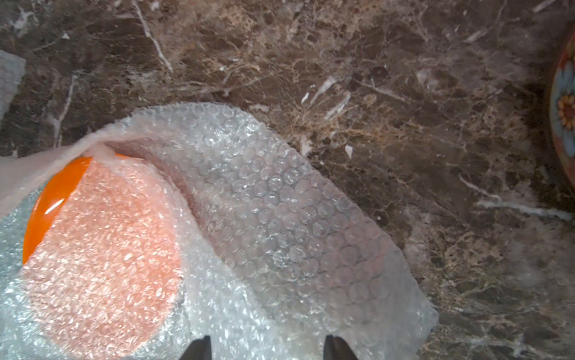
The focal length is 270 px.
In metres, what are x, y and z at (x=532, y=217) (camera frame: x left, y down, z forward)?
(-0.146, 0.022, 0.176)

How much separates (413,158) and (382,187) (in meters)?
0.027

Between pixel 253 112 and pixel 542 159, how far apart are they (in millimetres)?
187

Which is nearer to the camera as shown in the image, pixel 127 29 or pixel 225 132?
pixel 225 132

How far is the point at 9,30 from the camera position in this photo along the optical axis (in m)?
0.268

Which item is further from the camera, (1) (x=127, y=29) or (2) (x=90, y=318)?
(1) (x=127, y=29)

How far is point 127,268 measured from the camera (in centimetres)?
18.2

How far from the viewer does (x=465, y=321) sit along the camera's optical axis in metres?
0.173

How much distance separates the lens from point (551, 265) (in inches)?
6.74

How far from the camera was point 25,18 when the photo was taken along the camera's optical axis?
10.48 inches

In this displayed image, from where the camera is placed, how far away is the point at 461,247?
0.179 meters

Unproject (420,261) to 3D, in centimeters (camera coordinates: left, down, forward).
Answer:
(-8.4, 5.0, 18.1)

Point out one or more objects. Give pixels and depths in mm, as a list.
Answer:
- plate [102, 261]: 185 mm

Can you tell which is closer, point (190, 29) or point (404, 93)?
point (404, 93)

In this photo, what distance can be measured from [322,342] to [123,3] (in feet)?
1.008

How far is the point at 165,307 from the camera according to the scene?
0.175 meters

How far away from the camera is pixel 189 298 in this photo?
0.560ft

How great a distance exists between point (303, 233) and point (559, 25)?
19.8 centimetres
